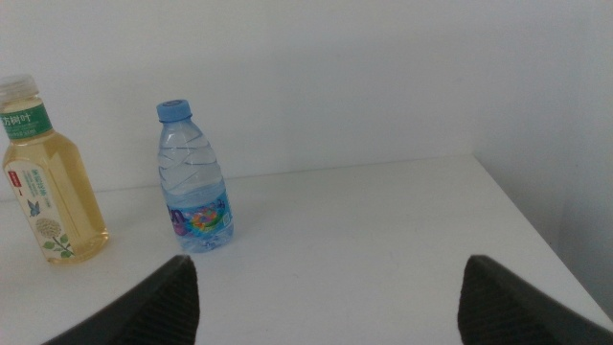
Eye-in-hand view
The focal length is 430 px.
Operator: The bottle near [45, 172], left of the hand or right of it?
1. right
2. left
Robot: 2
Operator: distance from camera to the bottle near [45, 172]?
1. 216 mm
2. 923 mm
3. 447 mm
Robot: 3
